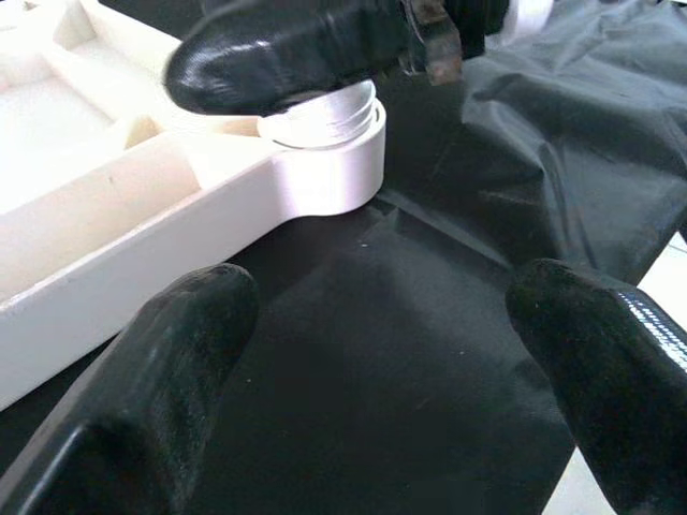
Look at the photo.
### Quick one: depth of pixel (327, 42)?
10.9 centimeters

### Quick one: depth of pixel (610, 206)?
18.3 centimeters

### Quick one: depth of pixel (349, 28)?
10.8 centimeters

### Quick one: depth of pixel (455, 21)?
11.6 centimeters

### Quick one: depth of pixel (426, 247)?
17.7 centimeters

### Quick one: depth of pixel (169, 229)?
14.1 centimeters

